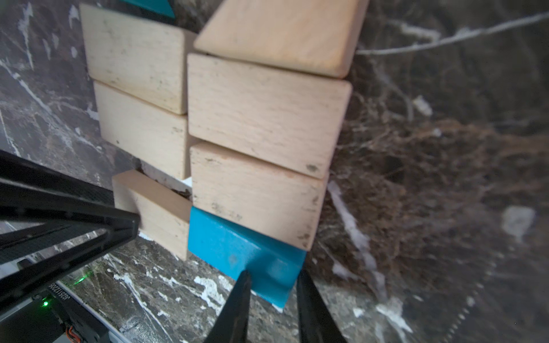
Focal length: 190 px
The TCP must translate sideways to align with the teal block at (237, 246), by 1.7 cm to the left.
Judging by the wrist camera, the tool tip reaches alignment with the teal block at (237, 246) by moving up.
